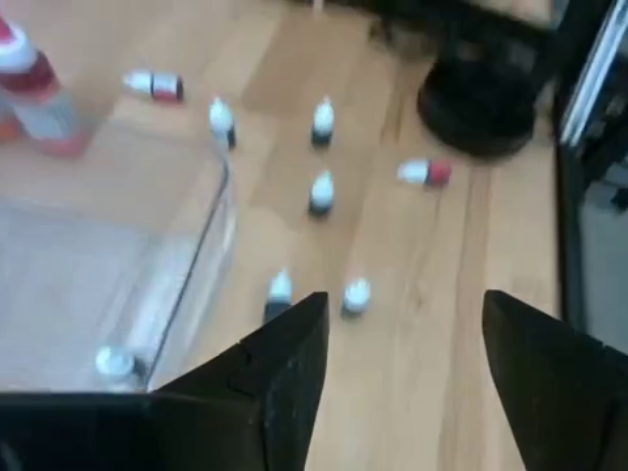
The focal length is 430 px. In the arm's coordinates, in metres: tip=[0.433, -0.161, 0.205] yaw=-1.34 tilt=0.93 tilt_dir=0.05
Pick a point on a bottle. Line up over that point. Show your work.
Bottle: at (20, 66)
Spot straight below the gripper: (314, 430)
Error right in the picture ≈ -0.216 m
Error up in the picture ≈ 0.200 m
Picture right, in the arm's axes = (cos(yaw), sin(yaw)) = (cos(-1.34), sin(-1.34)) = (0.229, -0.973)
Picture up, in the arm's axes = (-sin(yaw), cos(yaw)) = (0.973, 0.229)
Move = error right * picture right + error up * picture up = -0.216 * (0.229, -0.973) + 0.200 * (0.973, 0.229) = (0.145, 0.256) m
Goal = tip + move = (0.433, -0.161) + (0.145, 0.256) = (0.578, 0.095) m
Distance to move = sqrt(0.145^2 + 0.256^2) = 0.294 m
Lined up to begin with (within 0.02 m)? 0.294 >= 0.02, so no
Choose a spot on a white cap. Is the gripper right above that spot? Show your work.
White cap: at (357, 292)
Spot straight below the gripper: (314, 430)
Error right in the picture ≈ 0.022 m
Error up in the picture ≈ 0.088 m
Picture right, in the arm's axes = (cos(yaw), sin(yaw)) = (cos(-1.34), sin(-1.34)) = (0.229, -0.973)
Picture up, in the arm's axes = (-sin(yaw), cos(yaw)) = (0.973, 0.229)
Move = error right * picture right + error up * picture up = 0.022 * (0.229, -0.973) + 0.088 * (0.973, 0.229) = (0.091, -0.001) m
Goal = tip + move = (0.433, -0.161) + (0.091, -0.001) = (0.524, -0.162) m
Distance to move = sqrt(0.091^2 + (-0.001)^2) = 0.091 m
Lined up (within 0.02 m)? 0.091 >= 0.02, so no
